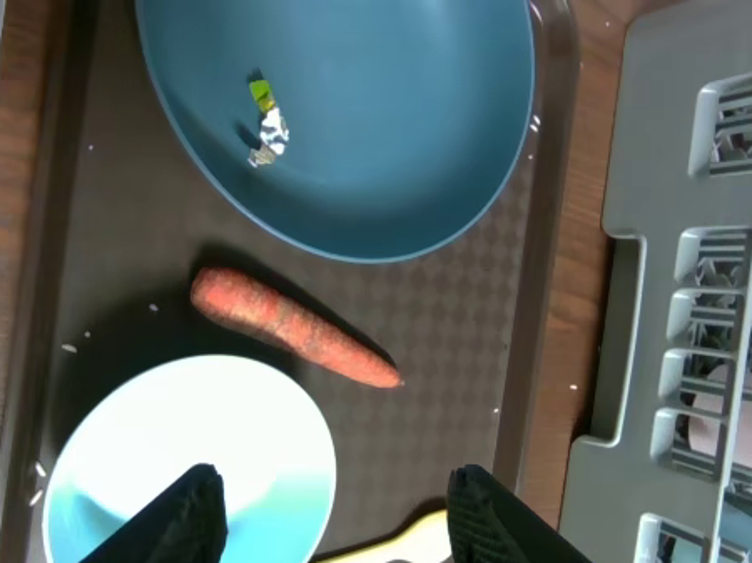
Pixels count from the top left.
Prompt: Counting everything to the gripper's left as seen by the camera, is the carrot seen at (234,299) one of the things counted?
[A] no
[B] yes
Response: B

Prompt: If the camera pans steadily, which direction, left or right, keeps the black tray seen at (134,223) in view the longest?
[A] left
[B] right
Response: A

